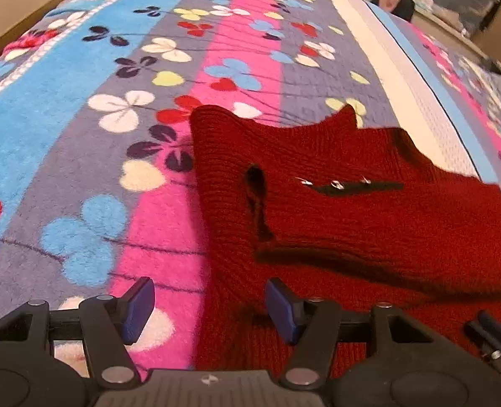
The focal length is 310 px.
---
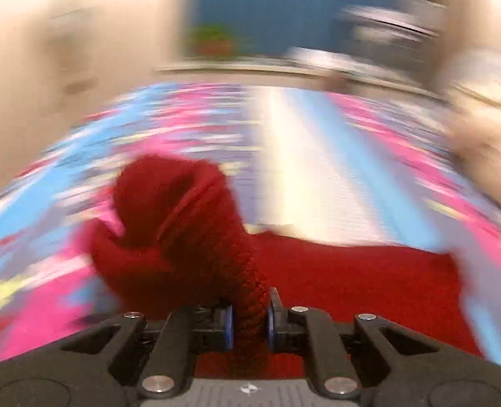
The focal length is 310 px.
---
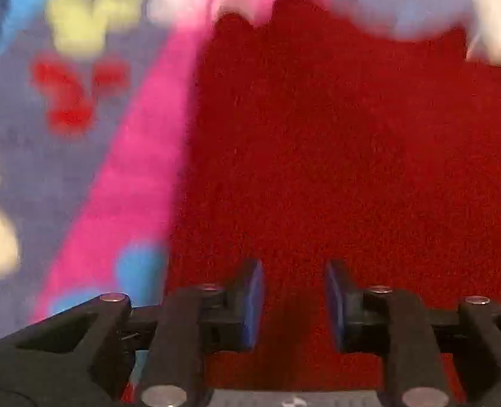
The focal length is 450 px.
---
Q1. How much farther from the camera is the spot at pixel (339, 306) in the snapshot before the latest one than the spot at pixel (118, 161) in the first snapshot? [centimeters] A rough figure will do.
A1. 9 cm

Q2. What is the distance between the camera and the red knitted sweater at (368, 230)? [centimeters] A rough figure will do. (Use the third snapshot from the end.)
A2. 24 cm

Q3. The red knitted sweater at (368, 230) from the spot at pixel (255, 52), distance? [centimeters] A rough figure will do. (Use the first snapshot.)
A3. 34 cm

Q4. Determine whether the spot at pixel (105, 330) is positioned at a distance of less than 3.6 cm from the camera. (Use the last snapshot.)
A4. Nope

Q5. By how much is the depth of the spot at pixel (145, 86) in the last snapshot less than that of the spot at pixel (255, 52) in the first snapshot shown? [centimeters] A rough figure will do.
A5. 18 cm

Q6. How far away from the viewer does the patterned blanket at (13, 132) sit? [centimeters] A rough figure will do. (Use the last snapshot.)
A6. 22 cm

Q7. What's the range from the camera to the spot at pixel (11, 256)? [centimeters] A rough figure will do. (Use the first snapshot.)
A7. 17 cm

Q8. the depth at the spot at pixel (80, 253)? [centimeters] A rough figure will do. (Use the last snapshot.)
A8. 21 cm

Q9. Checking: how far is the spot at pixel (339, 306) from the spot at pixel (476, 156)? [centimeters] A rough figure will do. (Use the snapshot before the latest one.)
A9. 75 cm

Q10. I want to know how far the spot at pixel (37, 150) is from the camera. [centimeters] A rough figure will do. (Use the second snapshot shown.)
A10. 160 cm

